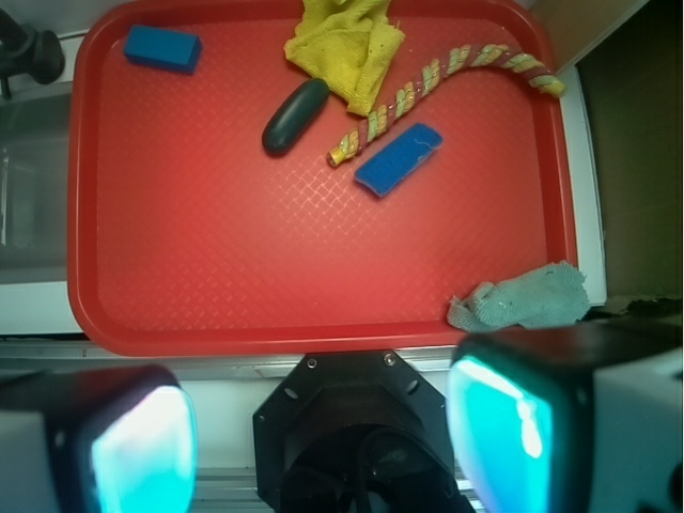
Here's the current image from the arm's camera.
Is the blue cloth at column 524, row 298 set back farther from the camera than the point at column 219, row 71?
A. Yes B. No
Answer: B. No
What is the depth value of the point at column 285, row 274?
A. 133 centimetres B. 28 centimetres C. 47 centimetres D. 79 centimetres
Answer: B. 28 centimetres
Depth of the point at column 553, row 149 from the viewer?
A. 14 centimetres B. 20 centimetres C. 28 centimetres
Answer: C. 28 centimetres
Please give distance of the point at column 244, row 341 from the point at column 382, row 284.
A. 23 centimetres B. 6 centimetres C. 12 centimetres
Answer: C. 12 centimetres
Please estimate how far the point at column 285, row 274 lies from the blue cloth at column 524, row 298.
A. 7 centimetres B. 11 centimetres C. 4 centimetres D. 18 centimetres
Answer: D. 18 centimetres
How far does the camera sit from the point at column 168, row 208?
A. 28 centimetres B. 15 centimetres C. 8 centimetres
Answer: A. 28 centimetres
